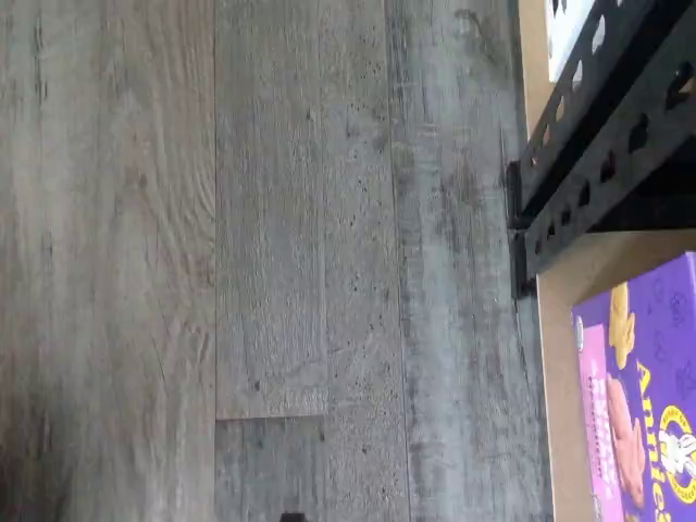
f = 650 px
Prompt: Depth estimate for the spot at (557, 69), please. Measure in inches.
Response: It's about 16.2in away.

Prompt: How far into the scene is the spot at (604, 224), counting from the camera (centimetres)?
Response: 40.5cm or so.

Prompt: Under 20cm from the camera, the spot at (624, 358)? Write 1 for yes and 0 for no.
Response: 0

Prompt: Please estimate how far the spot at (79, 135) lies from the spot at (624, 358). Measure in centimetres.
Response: That's roughly 44.9cm.

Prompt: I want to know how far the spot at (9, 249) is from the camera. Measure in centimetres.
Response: Close to 52.6cm.

